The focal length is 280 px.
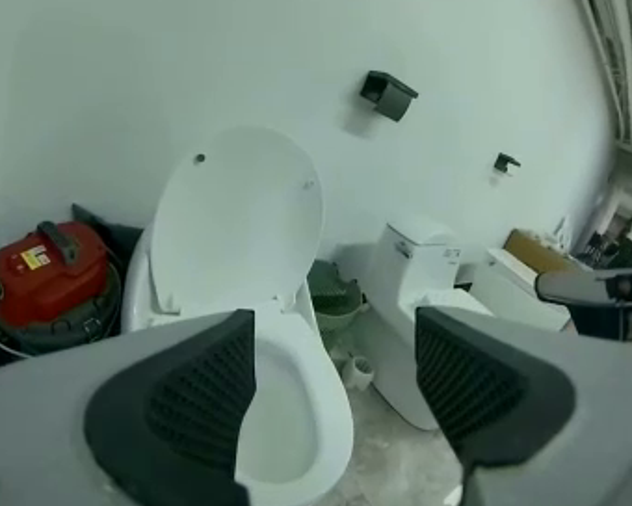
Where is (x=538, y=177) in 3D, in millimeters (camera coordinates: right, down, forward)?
(1864, -533, 1893)

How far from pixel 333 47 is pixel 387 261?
79.8cm

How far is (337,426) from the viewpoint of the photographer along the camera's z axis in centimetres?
51.8

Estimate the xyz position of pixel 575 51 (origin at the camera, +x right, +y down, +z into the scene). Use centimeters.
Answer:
(203.3, -142.4, 126.8)

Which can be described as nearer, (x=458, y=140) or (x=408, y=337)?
(x=408, y=337)

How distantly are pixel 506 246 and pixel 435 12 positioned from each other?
2.06 metres

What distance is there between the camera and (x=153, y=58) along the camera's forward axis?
0.58m

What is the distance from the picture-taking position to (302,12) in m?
0.64

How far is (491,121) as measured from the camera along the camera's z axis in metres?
1.26

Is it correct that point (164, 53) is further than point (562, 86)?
No

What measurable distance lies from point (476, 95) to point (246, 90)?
3.684 feet

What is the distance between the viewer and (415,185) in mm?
1271

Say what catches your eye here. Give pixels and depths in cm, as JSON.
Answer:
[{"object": "raised lid", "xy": [238, 216], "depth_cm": 60.1}]

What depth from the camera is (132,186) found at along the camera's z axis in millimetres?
772

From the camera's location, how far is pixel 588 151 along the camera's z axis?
2.32 meters

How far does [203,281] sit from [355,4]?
934 mm

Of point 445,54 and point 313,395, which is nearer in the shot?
point 313,395

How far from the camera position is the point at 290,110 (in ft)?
2.70
